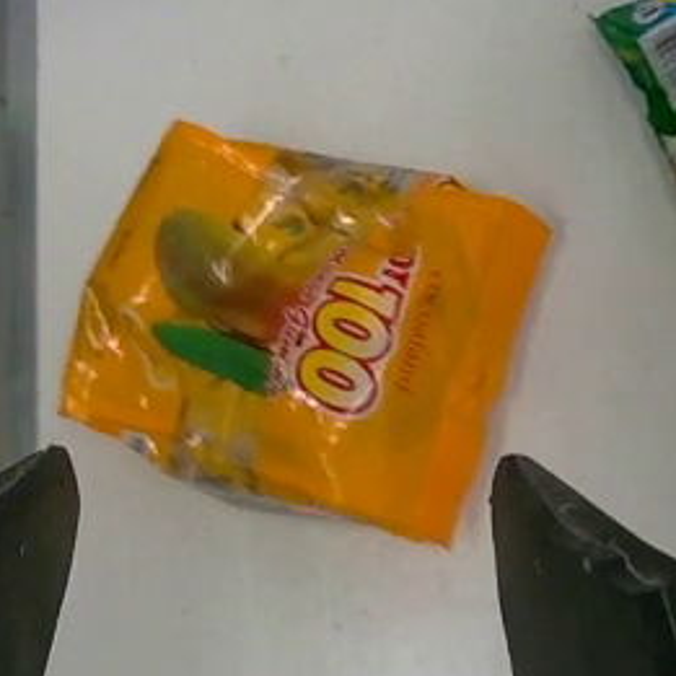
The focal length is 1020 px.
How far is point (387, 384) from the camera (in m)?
0.34
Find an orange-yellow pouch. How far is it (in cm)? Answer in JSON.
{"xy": [293, 335], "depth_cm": 34.4}
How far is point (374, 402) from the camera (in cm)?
33.8
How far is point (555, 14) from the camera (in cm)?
42.6
